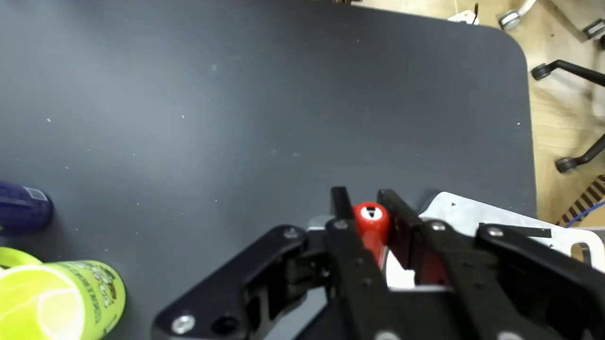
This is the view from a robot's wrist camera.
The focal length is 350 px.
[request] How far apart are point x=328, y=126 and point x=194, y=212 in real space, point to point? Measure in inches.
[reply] approximately 7.5 in
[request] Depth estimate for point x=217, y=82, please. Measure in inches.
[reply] approximately 16.7 in
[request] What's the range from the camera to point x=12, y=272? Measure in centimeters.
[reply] approximately 26.8 cm
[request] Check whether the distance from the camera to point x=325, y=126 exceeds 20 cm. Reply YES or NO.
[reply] YES
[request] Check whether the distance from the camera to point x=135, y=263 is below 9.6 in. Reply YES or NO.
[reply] NO
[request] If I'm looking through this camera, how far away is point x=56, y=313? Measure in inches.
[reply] approximately 12.6 in
